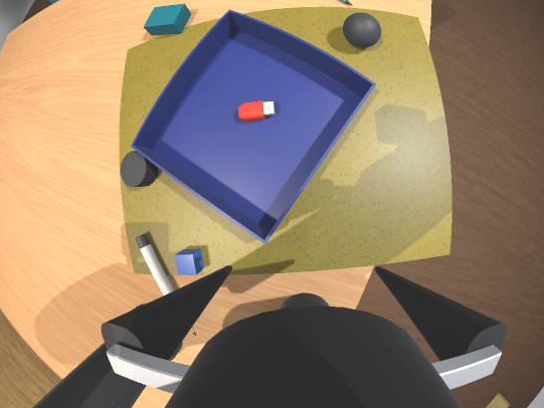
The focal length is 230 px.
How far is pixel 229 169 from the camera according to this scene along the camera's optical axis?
239 millimetres

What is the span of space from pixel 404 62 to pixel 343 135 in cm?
12.9

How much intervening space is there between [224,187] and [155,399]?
433mm

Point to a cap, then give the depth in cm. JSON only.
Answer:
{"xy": [138, 170], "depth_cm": 22.8}

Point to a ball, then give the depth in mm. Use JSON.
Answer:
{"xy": [362, 29], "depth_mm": 179}

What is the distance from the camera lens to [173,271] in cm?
26.0

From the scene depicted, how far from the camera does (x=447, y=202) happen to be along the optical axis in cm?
21.8

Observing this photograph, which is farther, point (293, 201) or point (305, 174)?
point (305, 174)

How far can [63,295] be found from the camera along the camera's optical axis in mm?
300

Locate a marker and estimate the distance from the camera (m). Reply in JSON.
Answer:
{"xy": [155, 266], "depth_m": 0.248}

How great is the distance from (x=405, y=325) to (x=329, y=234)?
117.4cm

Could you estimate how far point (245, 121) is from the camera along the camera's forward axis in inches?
9.20

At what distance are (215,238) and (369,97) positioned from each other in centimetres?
22.8

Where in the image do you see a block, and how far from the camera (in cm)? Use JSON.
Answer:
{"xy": [189, 261], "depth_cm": 23.2}

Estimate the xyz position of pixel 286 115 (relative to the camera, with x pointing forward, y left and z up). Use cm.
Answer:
(22.9, -1.4, 9.2)

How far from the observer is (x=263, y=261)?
0.809 feet

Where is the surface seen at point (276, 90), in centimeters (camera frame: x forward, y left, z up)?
(22.8, -0.3, 12.0)

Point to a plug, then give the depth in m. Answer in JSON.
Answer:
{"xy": [255, 111], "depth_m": 0.217}

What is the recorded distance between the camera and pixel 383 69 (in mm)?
215

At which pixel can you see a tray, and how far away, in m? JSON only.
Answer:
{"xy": [257, 149], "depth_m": 0.235}

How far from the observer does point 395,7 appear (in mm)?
204

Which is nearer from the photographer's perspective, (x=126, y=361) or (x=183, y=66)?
(x=126, y=361)

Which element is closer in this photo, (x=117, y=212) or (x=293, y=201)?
(x=293, y=201)
